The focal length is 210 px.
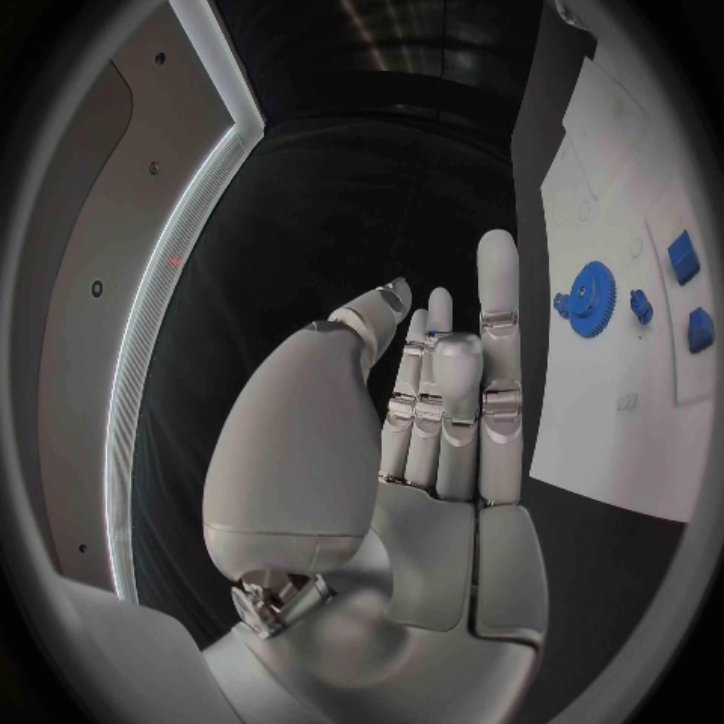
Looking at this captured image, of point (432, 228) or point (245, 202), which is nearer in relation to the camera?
point (432, 228)

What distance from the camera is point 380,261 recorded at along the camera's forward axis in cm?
61.1

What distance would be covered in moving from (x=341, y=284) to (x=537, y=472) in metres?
0.606

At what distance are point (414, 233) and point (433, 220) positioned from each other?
8.1 cm

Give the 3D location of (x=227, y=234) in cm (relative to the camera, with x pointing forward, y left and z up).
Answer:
(85.0, 72.0, 54.2)

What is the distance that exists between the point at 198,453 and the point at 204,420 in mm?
121

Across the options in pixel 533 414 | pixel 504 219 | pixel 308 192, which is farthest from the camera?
pixel 308 192

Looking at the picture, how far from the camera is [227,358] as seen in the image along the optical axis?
686mm

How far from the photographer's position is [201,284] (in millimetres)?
831

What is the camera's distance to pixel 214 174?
0.900 m

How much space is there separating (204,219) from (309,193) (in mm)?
831

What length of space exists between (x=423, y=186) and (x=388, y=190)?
0.133m

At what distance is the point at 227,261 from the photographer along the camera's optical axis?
798 mm

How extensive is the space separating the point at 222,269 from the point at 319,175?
563 millimetres

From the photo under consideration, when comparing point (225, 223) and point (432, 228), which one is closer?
point (432, 228)

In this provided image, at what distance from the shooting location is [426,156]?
66.6 cm

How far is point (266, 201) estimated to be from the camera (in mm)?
812

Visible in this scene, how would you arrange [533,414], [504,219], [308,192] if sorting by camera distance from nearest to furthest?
[533,414]
[504,219]
[308,192]

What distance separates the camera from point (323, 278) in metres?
0.638

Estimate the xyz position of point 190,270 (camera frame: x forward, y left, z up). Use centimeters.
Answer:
(89.9, 102.0, 43.8)

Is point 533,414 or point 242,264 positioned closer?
point 533,414

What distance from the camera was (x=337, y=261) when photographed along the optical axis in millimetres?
637

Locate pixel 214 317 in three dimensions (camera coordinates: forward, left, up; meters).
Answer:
(0.748, 0.654, 0.163)
